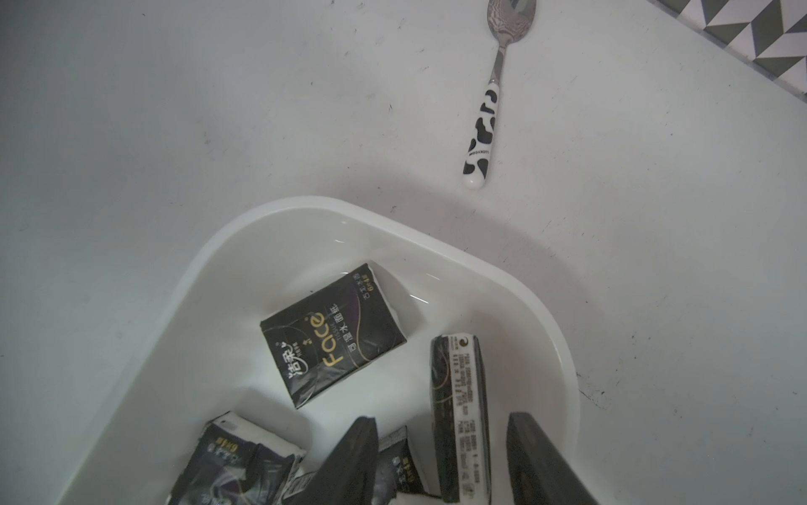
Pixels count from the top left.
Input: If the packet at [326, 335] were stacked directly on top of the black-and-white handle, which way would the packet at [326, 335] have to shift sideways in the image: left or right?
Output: right
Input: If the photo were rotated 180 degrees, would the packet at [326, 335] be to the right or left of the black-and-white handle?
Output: right
